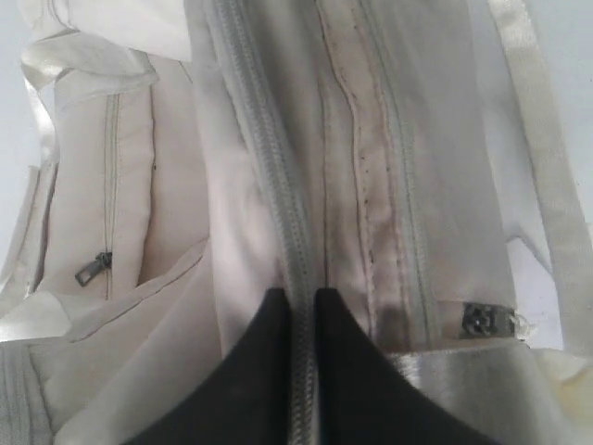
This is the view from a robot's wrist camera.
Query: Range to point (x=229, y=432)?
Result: 6.2cm
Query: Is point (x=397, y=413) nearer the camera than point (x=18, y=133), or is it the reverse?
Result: point (x=397, y=413)
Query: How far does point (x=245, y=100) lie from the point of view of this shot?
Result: 12.0cm
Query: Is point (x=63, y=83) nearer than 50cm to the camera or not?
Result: yep
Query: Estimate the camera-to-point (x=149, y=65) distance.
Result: 35.5cm
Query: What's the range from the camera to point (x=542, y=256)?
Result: 25.6cm
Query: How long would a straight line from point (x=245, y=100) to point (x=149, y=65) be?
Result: 26.7cm
